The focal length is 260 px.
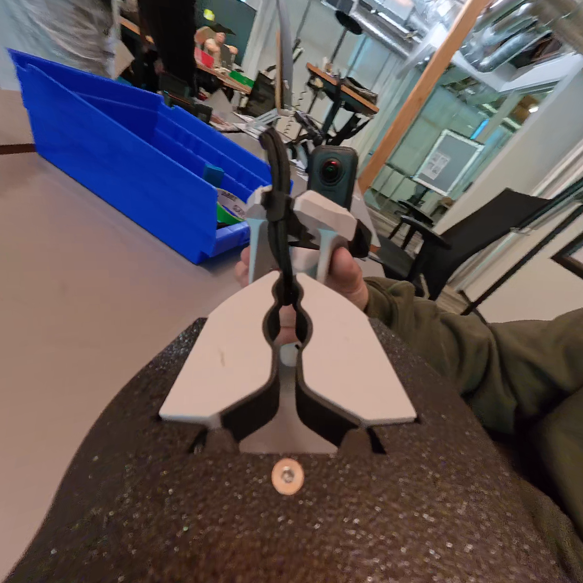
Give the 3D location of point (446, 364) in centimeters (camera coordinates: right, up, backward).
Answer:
(18.5, -8.8, -31.1)

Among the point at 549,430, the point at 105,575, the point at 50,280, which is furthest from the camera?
the point at 549,430

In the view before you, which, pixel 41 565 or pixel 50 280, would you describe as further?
pixel 50 280

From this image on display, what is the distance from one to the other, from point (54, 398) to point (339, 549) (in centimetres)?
19.6

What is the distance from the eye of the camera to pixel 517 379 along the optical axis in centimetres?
30.8

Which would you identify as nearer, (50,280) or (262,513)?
(262,513)

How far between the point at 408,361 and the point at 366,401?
0.021m

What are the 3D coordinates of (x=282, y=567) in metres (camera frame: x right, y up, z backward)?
(-0.001, -0.041, -0.038)

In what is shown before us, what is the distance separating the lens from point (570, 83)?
9.301 feet

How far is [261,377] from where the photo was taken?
72 millimetres

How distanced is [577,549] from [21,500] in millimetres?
382

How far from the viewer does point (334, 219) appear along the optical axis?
0.447 feet

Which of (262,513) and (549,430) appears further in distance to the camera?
(549,430)

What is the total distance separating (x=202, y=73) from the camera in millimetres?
2965

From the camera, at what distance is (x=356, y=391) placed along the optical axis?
6.9 centimetres

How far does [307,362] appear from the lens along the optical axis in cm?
7.7

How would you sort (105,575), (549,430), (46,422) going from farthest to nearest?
(549,430) → (46,422) → (105,575)

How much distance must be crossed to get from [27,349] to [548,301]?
346.4 cm

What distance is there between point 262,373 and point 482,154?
6138mm

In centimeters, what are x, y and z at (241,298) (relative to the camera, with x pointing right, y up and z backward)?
(-2.0, -0.3, -10.4)

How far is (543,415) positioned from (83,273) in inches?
19.80

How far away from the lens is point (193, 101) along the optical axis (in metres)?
0.734

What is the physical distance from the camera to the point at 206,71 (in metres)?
2.912
